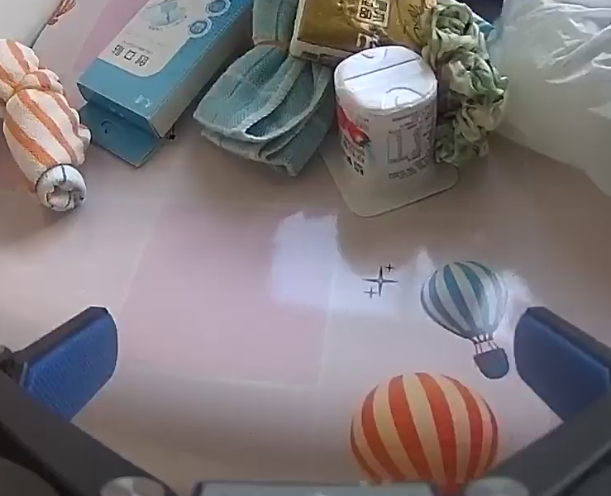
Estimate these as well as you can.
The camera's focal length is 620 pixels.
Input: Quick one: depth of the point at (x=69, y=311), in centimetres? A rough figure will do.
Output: Somewhere near 29 centimetres.
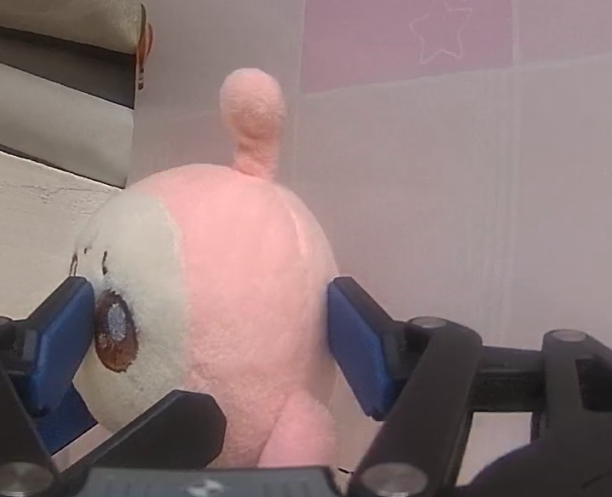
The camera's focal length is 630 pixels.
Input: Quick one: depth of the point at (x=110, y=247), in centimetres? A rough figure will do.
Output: Somewhere near 12 centimetres.
